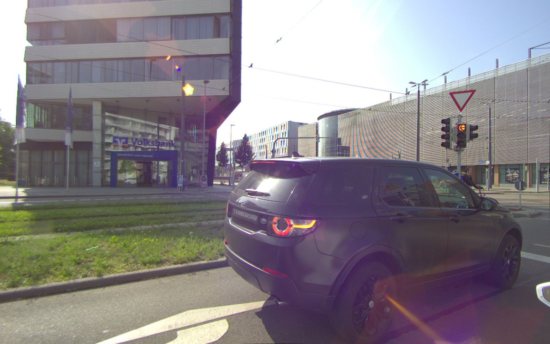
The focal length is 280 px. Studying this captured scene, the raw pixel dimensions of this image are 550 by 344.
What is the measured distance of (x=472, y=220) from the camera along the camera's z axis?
134 inches

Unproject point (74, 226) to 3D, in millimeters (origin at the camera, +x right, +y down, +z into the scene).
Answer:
(-4857, 1200, 6768)

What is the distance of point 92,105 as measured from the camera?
27.7m

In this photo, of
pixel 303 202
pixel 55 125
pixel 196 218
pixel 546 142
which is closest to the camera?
pixel 303 202

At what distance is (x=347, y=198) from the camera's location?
256 centimetres

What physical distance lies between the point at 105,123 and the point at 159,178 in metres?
8.59

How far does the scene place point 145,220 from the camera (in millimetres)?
7829

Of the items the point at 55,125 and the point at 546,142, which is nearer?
the point at 55,125

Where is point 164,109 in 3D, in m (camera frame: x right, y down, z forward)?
(-12.72, -7.06, 31.99)

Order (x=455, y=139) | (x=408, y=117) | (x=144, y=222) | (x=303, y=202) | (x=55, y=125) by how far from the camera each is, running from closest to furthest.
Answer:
(x=303, y=202)
(x=144, y=222)
(x=455, y=139)
(x=55, y=125)
(x=408, y=117)

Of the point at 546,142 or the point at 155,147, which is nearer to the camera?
the point at 155,147

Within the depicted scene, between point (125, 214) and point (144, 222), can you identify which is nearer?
point (144, 222)

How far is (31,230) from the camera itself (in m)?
6.39

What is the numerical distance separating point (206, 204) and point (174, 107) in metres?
22.7

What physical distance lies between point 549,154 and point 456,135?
58486 millimetres

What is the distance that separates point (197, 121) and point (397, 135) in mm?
60692

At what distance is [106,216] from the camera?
8449 mm

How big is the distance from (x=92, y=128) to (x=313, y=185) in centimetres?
3187

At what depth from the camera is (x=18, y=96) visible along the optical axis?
17.3 meters

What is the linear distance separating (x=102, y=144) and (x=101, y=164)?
80.2 inches

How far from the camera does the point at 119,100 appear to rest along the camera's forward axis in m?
28.4

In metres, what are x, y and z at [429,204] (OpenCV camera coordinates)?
(1.67, 0.32, 3.09)

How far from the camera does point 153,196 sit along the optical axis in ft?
55.2
